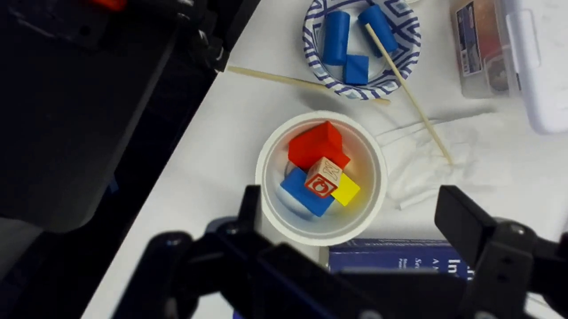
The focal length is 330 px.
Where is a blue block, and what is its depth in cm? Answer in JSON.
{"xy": [316, 204], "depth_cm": 39.7}
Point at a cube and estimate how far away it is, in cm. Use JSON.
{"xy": [324, 173], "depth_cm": 37.0}
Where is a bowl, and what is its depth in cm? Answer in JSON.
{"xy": [326, 231], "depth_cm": 39.1}
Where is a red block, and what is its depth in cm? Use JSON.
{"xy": [318, 143], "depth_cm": 37.3}
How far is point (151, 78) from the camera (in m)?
0.248
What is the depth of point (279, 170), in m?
0.412
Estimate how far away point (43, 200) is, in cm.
23.4
